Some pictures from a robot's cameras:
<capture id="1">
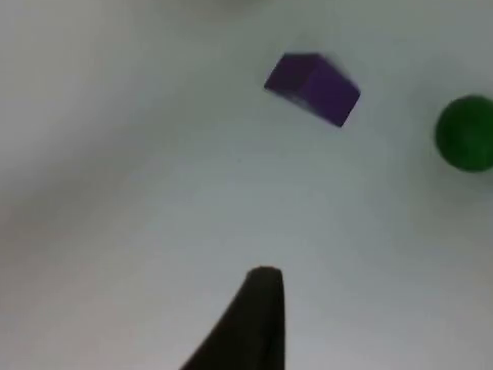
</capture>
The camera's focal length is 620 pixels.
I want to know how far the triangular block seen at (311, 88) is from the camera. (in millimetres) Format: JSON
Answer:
{"result_mm": 373}
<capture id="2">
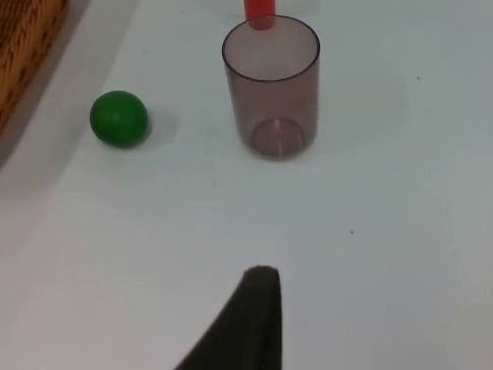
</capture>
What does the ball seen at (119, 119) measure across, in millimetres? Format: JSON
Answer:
{"result_mm": 46}
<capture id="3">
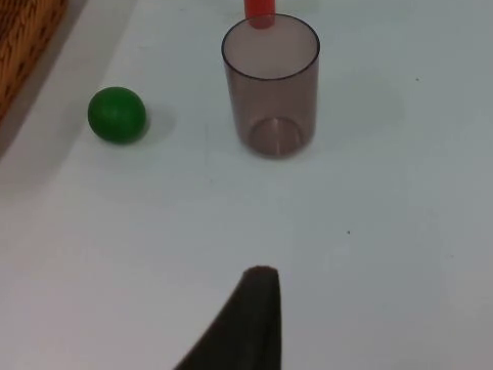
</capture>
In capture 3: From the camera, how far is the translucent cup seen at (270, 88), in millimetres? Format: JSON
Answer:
{"result_mm": 417}
